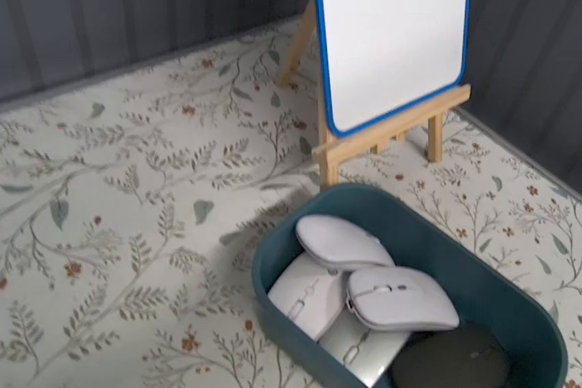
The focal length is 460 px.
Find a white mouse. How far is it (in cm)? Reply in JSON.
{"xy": [398, 299], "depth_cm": 37.8}
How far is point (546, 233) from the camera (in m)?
0.55
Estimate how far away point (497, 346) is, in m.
0.41
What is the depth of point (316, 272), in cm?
39.0
